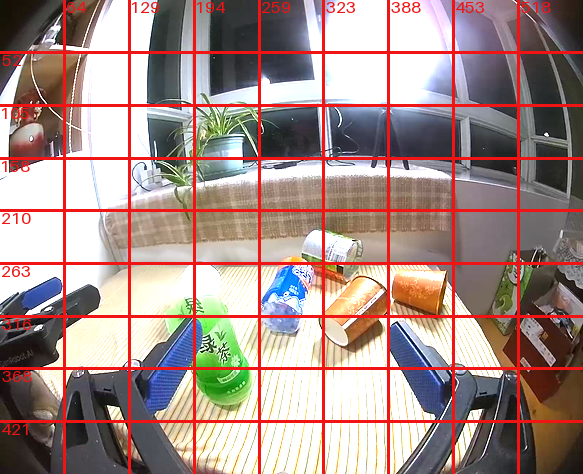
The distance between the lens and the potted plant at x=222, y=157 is 55 cm.
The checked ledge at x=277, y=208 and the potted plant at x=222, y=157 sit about 24 cm from each other.
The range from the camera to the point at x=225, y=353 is 18 cm.
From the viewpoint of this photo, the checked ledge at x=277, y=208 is 47 cm away.
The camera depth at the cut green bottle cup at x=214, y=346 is 17 cm.
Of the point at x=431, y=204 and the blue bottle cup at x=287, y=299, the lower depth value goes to the blue bottle cup at x=287, y=299.
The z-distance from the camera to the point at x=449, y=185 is 41 cm.
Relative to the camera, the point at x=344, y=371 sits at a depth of 24 cm.
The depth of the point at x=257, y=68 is 95 cm.
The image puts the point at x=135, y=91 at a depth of 55 cm.
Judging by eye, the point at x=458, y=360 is 21 cm from the camera.
